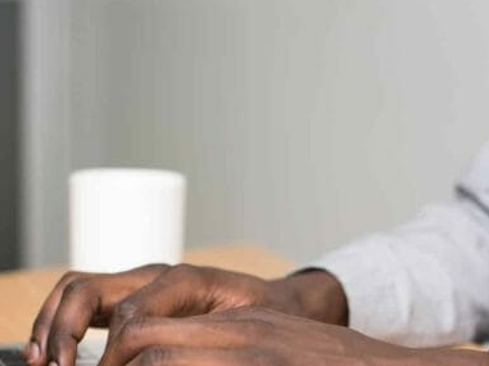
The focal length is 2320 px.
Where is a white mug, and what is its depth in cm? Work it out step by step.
Position in the image: (126, 218)
Edges: (71, 229), (184, 206)
Span in the image = sqrt((184 - 71)^2 + (229 - 206)^2) = 115 px
True span ≈ 7.0 cm
Depth = focal length * true span / span in the image = 2320 * 7.0 / 115 = 141.2 cm
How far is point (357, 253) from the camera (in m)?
1.344
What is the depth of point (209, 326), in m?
1.012
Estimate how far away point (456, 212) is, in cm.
145.2
